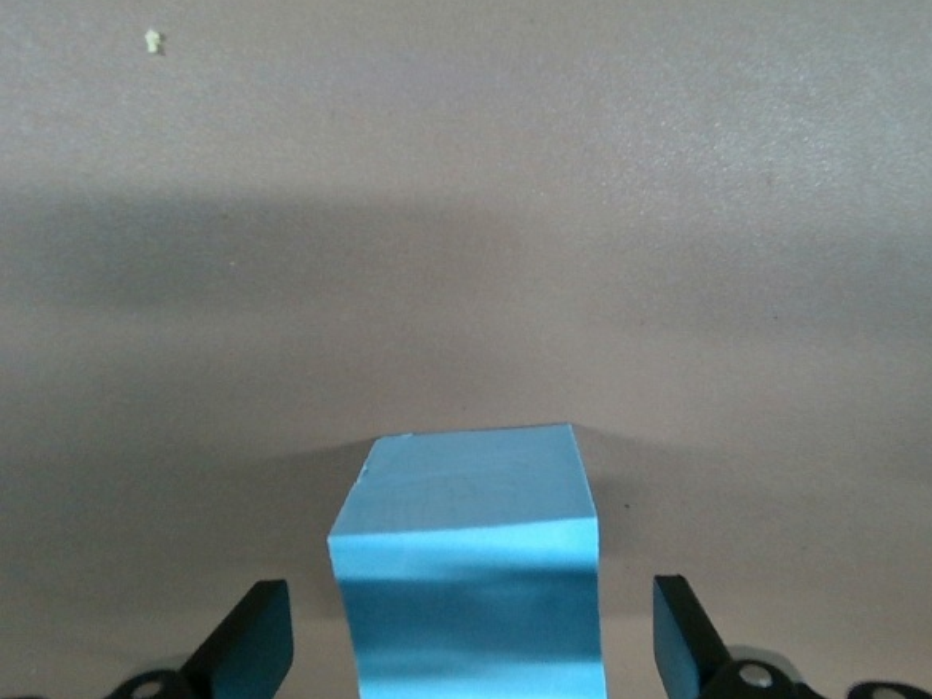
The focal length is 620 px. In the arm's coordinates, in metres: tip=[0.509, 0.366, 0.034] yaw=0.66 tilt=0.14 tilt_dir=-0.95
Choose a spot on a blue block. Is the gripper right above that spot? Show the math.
Blue block: at (472, 594)
Spot straight below the gripper: (473, 589)
Offset right in the image ≈ 0.002 m
Offset up in the image ≈ 0.017 m
Image right, in the arm's axes = (cos(yaw), sin(yaw)) = (cos(0.66), sin(0.66)) = (0.790, 0.613)
Image up, in the arm's axes = (-sin(yaw), cos(yaw)) = (-0.613, 0.790)
Move = offset right × image right + offset up × image up = 0.002 × (0.790, 0.613) + 0.017 × (-0.613, 0.790) = (-0.009, 0.015) m
New position = tip + move = (0.509, 0.366) + (-0.009, 0.015) = (0.500, 0.381) m
Distance to move = √((-0.009)² + 0.015²) = 0.017 m
Lined up (within 0.02 m)? 0.017 < 0.02, so yes
